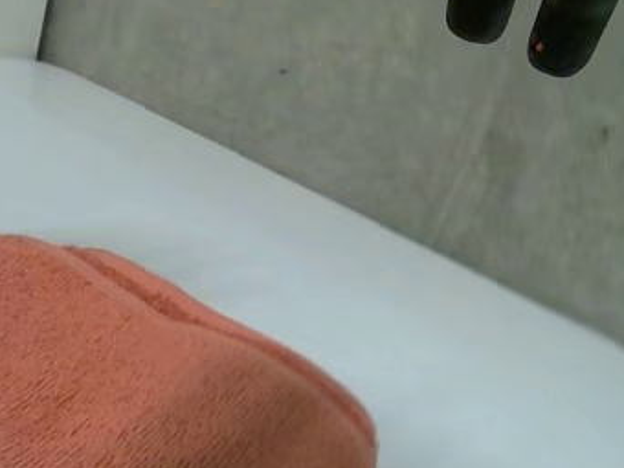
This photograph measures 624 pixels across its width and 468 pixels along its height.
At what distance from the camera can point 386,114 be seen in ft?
2.268

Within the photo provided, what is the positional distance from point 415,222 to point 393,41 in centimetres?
17.0

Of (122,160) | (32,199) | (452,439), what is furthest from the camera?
(122,160)

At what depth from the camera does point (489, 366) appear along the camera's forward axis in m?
0.490

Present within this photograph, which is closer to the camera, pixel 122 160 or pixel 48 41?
pixel 122 160

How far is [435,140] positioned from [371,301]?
0.211 m

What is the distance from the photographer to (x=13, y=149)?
1.852 feet

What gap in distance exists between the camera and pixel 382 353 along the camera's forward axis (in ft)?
1.491

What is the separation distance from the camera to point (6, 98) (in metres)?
0.693

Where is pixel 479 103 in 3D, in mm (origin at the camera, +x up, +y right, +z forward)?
(114, 146, 645)

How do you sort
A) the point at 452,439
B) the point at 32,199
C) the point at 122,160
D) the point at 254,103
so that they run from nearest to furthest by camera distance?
1. the point at 452,439
2. the point at 32,199
3. the point at 122,160
4. the point at 254,103

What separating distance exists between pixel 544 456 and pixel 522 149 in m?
0.305

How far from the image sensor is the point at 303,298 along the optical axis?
19.38 inches

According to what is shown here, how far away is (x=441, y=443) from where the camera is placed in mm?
381

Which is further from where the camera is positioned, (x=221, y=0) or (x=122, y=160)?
(x=221, y=0)

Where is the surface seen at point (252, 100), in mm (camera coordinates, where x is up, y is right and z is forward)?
(142, -64, 765)

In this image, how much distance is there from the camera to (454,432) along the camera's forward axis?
395 millimetres

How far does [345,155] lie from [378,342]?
0.292 m

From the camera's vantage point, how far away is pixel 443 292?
1.931 ft

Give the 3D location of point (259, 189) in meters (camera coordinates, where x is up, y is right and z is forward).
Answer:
(0.041, -0.050, 0.683)

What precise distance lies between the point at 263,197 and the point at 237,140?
13.6 centimetres

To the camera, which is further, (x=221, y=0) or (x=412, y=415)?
(x=221, y=0)

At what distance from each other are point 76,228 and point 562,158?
39.7cm
